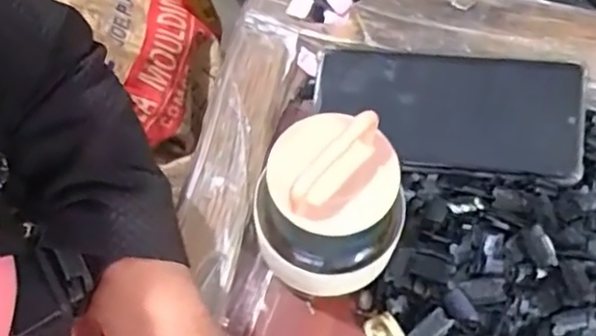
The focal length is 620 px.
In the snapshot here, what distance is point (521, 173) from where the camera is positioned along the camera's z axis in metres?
0.379

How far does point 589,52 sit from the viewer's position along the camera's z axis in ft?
1.301

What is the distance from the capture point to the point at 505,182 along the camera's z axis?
14.90 inches

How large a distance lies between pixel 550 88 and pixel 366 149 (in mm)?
159

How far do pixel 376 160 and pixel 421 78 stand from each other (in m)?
0.130

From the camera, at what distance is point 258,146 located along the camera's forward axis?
1.294 ft

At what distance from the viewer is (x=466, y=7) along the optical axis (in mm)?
417

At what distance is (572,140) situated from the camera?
0.376 metres

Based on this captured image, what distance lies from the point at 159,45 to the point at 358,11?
0.475 metres

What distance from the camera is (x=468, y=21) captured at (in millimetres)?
411

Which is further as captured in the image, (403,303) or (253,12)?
(253,12)

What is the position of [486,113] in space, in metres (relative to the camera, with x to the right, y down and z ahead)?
(0.118, -0.034, 0.387)

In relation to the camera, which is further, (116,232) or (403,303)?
(403,303)

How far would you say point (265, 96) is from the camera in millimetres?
404

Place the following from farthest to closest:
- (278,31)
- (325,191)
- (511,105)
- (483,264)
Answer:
(278,31), (511,105), (483,264), (325,191)

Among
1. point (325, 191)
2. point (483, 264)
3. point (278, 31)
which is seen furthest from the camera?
point (278, 31)

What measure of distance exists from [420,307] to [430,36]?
17.5 cm

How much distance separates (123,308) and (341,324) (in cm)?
12.7

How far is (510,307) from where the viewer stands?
334mm

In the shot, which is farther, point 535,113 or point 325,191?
point 535,113

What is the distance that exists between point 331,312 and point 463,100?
0.506 feet

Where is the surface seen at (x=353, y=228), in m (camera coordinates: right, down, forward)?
(0.024, 0.026, 0.272)

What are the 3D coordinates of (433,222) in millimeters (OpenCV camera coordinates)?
(80, 32, 366)
